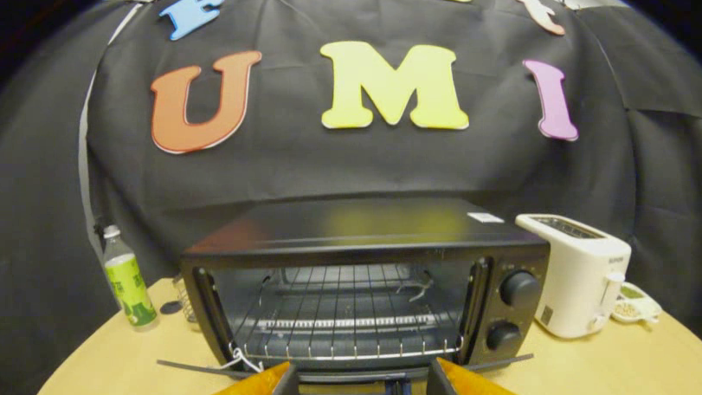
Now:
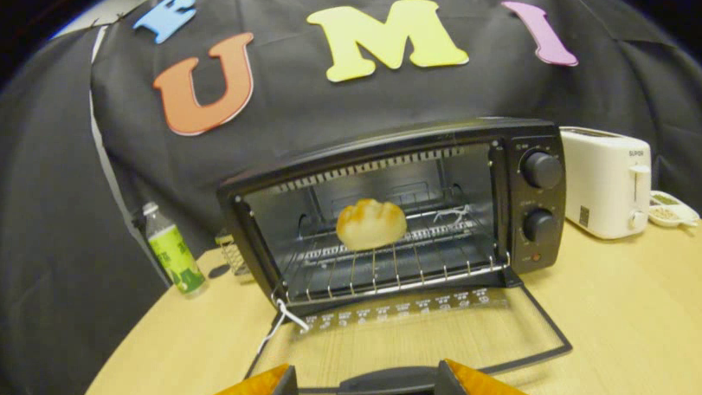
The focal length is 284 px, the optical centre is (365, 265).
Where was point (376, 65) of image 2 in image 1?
[373, 116]
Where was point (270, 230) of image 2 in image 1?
[229, 296]
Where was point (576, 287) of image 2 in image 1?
[524, 382]
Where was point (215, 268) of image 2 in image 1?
[167, 302]
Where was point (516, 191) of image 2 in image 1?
[489, 306]
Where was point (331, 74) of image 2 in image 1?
[326, 118]
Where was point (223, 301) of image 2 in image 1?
[173, 343]
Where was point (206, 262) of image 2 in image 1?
[159, 293]
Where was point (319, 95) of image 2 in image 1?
[309, 139]
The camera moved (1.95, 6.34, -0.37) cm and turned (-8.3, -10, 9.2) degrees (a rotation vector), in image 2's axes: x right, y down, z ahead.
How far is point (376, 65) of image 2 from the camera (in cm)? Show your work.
Same point in image 1: (373, 116)
Lens distortion: too large to triangulate
Depth by eye ≈ 48.7 cm
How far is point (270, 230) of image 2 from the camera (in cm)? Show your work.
Same point in image 1: (229, 296)
Lens distortion: too large to triangulate
Depth by eye ≈ 28.9 cm
